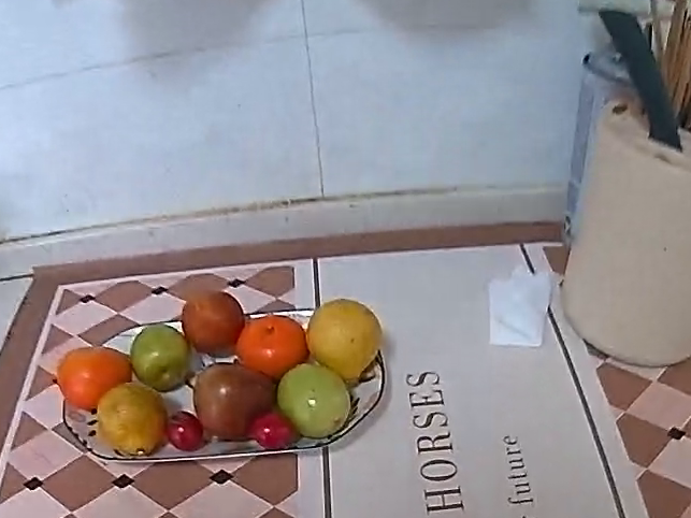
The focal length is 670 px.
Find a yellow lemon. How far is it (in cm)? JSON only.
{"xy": [344, 340], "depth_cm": 52.1}
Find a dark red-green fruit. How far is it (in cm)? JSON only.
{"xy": [231, 399], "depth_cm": 49.9}
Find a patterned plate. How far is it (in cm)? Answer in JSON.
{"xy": [365, 409], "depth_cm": 52.7}
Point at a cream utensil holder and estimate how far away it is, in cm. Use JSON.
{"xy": [661, 246], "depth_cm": 46.1}
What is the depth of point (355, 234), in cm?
72.0
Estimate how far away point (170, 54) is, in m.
0.575
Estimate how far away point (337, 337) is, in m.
0.522
